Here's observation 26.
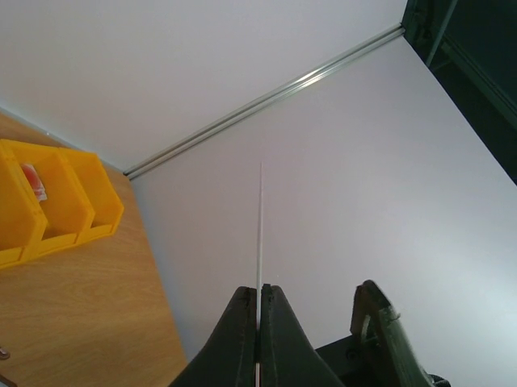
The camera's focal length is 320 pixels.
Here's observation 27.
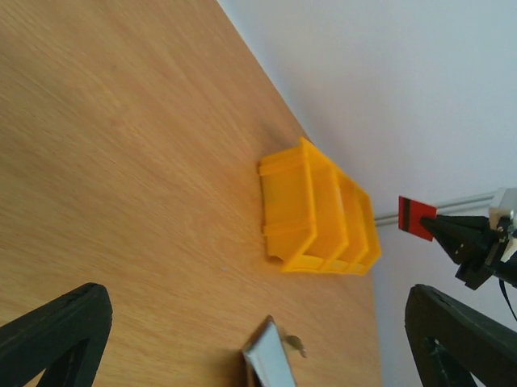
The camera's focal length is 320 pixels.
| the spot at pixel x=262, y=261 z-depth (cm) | 41.7 |
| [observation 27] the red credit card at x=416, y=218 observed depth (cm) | 46.8 |
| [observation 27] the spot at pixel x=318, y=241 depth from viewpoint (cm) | 49.9 |
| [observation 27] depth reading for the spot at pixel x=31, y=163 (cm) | 20.8 |
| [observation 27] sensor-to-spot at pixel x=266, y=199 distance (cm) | 45.3 |
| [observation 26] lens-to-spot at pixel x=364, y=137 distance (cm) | 87.6 |
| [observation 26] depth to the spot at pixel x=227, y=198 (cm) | 91.2 |
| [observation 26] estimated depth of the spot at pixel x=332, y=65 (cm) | 94.2 |
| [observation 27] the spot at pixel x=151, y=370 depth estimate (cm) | 24.5 |
